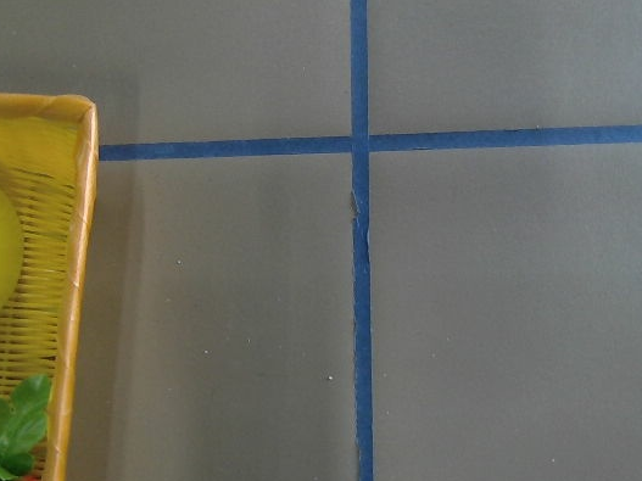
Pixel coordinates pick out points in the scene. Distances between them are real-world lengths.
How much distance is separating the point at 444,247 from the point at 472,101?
8.9 cm

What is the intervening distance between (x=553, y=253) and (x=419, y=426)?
129 mm

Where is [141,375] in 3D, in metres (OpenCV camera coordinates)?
(-0.110, 0.084, 0.352)

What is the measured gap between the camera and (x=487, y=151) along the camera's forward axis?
1.090ft

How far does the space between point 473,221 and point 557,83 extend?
9.5cm

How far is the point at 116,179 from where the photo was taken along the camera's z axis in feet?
1.176

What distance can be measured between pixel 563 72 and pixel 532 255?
110 mm

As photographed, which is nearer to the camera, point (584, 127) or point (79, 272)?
point (79, 272)

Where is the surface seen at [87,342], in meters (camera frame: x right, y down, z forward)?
(-0.146, 0.064, 0.357)

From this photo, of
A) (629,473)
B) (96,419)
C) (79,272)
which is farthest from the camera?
(96,419)

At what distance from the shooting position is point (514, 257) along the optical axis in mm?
329

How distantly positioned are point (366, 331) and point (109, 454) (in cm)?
17.7

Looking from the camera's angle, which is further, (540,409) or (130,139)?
(130,139)

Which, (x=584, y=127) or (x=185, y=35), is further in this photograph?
(x=185, y=35)

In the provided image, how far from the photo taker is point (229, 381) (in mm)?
346

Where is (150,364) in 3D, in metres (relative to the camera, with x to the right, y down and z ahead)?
(-0.105, 0.077, 0.352)

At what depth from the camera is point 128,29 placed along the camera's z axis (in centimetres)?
36.1

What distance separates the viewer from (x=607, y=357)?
0.321m

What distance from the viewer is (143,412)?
1.153ft

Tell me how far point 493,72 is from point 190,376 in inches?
10.25

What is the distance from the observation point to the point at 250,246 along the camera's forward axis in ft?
1.140

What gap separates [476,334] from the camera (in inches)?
12.99

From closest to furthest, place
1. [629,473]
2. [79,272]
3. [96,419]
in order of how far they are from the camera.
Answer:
1. [79,272]
2. [629,473]
3. [96,419]
